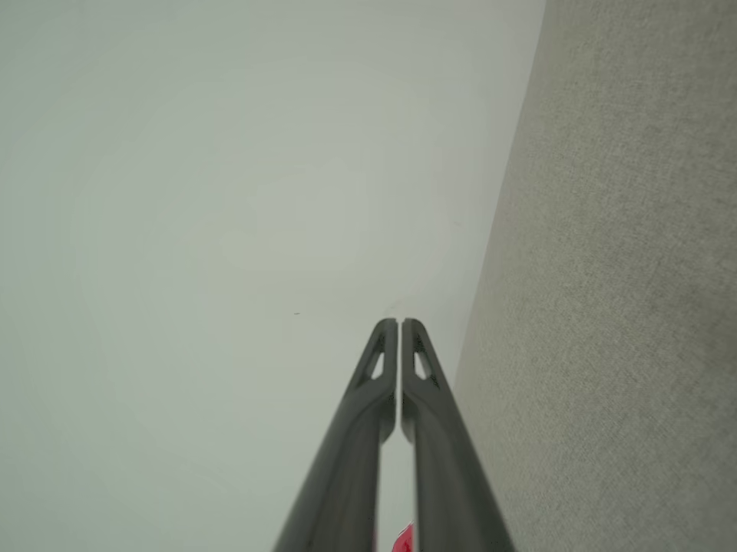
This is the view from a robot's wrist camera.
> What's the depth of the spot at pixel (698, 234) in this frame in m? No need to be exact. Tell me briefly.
Close to 0.13 m.
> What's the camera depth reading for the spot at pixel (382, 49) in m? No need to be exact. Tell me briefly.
It's about 0.49 m away.
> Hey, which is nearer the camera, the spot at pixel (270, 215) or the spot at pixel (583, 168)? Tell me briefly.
The spot at pixel (583, 168) is the nearer one.
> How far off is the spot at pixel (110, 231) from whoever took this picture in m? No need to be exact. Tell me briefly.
The spot at pixel (110, 231) sits about 0.63 m away.
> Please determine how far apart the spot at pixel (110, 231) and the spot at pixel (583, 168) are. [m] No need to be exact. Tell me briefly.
Around 0.67 m.
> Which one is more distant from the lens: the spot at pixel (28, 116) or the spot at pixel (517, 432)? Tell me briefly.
The spot at pixel (28, 116), it's more distant.
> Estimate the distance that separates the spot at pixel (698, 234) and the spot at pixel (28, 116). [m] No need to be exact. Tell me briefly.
Somewhere around 0.76 m.
